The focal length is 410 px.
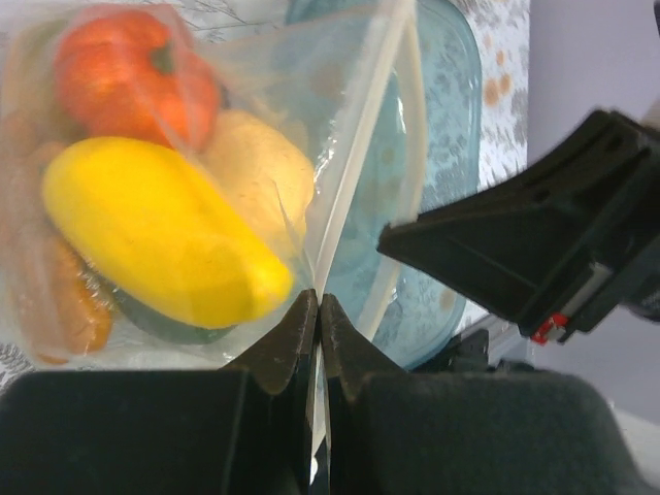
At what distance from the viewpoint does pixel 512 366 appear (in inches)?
29.35

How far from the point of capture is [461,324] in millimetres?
631

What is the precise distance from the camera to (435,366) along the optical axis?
586 mm

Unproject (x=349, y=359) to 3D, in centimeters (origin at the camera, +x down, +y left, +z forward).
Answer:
(2.2, -0.6, 8.3)

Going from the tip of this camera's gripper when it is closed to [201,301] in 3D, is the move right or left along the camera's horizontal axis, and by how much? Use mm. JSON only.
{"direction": "left", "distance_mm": 52}

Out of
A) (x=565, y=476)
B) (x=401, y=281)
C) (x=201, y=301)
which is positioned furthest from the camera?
(x=401, y=281)

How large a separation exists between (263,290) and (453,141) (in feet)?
1.450

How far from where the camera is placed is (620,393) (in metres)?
0.700

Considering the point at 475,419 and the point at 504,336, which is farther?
the point at 504,336

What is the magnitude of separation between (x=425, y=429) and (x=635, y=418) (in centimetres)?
86.8

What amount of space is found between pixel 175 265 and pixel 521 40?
661 millimetres

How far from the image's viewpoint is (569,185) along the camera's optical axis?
170 millimetres

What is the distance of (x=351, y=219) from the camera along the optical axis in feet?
1.456

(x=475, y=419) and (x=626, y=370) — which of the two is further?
(x=626, y=370)

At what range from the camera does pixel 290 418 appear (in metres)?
0.046

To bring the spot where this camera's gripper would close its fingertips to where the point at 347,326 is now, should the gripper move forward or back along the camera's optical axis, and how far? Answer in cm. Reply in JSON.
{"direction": "back", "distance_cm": 4.4}

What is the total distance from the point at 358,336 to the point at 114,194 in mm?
125

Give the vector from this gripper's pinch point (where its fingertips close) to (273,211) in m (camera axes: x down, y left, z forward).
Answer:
(-0.038, 0.023, 0.057)

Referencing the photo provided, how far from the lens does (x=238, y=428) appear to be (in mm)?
31

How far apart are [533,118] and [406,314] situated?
42.9 centimetres

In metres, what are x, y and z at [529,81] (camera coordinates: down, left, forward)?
(-0.274, -0.336, 0.648)

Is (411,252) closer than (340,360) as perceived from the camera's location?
No

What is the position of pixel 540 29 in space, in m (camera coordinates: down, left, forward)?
(-0.359, -0.354, 0.646)

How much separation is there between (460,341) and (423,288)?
144 millimetres

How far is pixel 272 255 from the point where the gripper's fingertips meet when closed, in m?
0.048

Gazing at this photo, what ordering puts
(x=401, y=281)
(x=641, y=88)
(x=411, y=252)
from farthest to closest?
(x=641, y=88) → (x=401, y=281) → (x=411, y=252)

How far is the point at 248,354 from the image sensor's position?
0.283 ft
